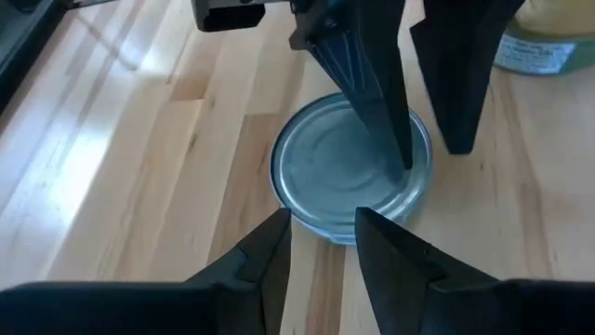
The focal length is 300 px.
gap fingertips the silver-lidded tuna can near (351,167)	6 centimeters.
